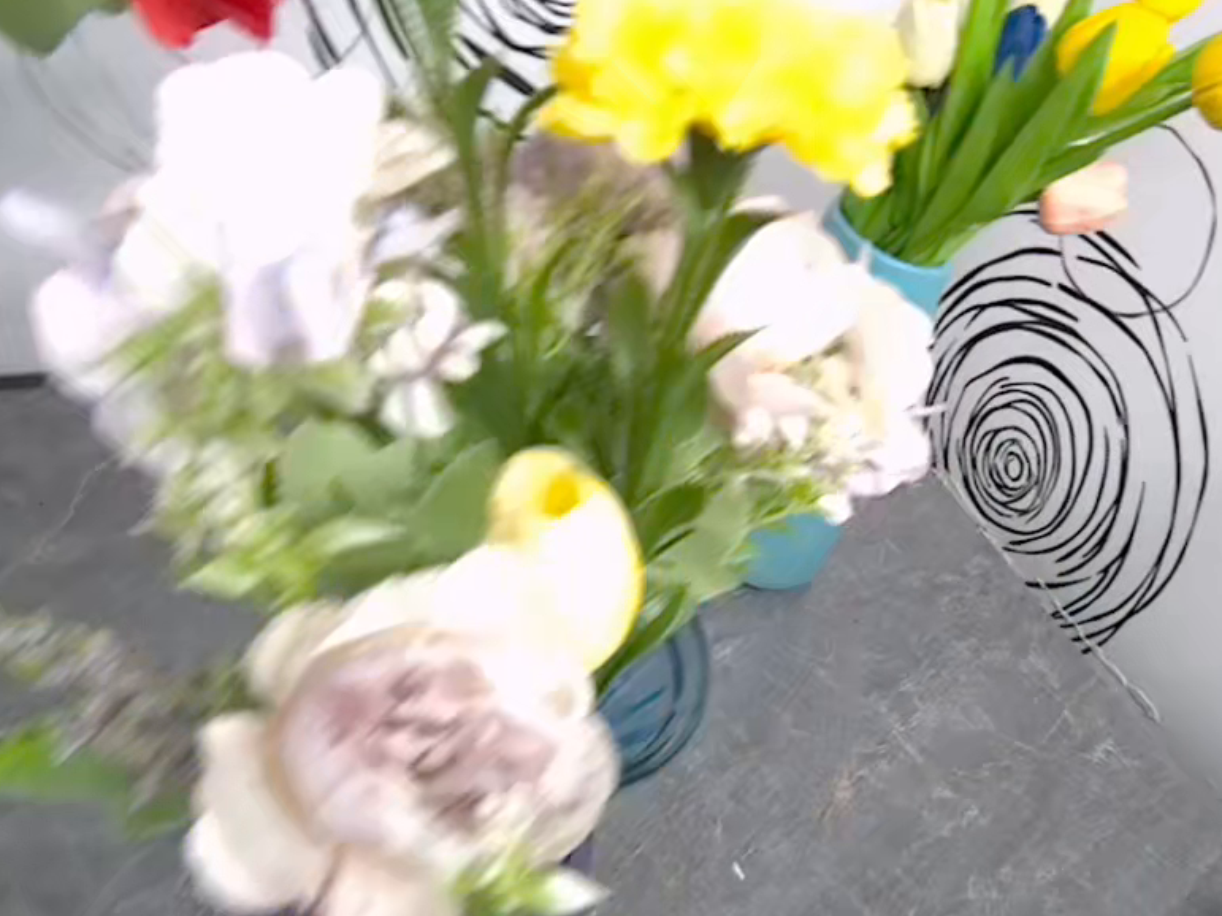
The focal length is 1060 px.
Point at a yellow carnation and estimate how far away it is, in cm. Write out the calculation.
Position in the image: (702, 51)
Endpoints: (575, 24), (914, 135)
Size in pixels = √((914 - 575)² + (135 - 24)²) = 357 px
Real size ≈ 6.7 cm
Distance from the camera = focal length × real size / size in pixels = 1060 × 6.7 / 357 = 19.9 cm
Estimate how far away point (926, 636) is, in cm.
70.4
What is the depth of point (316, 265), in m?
0.196
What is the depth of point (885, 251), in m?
0.548
